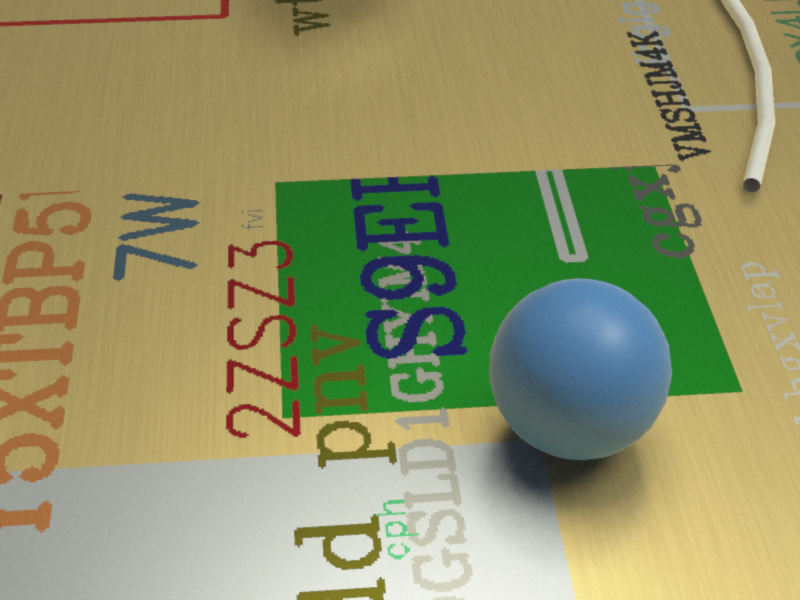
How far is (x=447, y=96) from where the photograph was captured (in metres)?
0.44

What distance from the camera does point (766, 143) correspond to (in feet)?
1.35

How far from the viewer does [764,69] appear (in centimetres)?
44.2

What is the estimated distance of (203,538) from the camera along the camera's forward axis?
0.988 ft

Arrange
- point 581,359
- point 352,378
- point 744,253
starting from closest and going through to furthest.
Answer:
point 581,359 < point 352,378 < point 744,253

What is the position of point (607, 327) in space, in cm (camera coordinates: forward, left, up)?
(29.4, -4.6, -0.6)

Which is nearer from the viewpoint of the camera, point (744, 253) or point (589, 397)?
point (589, 397)

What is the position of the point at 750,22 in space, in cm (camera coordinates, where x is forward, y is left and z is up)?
(46.5, -12.4, 9.8)

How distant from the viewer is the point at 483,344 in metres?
0.35

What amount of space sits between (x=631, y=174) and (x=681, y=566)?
0.484ft

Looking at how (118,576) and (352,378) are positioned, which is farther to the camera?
(352,378)

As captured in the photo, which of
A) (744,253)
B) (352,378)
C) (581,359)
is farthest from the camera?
(744,253)

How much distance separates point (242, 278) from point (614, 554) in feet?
0.43

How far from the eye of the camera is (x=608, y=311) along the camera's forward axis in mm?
297

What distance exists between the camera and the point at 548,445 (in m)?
0.30

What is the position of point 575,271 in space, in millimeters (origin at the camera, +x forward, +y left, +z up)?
(372, -50, 8)

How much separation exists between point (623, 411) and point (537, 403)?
0.063 ft

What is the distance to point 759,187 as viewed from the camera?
1.310 feet

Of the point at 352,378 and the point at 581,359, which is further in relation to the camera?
the point at 352,378

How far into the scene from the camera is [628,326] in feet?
0.97

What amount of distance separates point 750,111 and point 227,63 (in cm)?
17.6

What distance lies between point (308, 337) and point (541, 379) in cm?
8.0

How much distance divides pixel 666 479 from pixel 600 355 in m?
0.04
